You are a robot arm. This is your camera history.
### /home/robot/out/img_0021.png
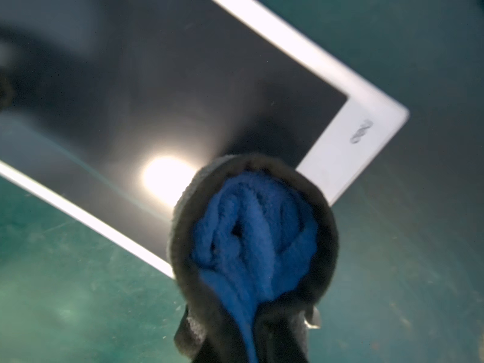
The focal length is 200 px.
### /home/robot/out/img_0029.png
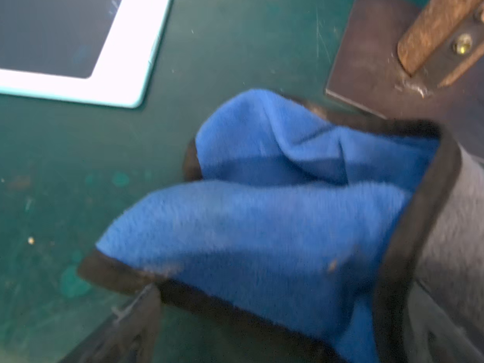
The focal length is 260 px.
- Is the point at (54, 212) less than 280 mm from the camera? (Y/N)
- Y
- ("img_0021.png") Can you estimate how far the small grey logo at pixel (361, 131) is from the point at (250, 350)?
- The point at (250, 350) and the small grey logo at pixel (361, 131) are 97 mm apart.
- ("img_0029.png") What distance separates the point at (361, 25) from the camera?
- From where the picture was taken, the point at (361, 25) is about 214 mm away.
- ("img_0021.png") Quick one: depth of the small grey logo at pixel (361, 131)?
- Looking through the camera, the small grey logo at pixel (361, 131) is about 99 mm away.
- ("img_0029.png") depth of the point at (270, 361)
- The point at (270, 361) sits 129 mm from the camera.
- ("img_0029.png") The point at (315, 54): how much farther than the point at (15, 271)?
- With the point at (15, 271) set to zero depth, the point at (315, 54) sits at 62 mm.
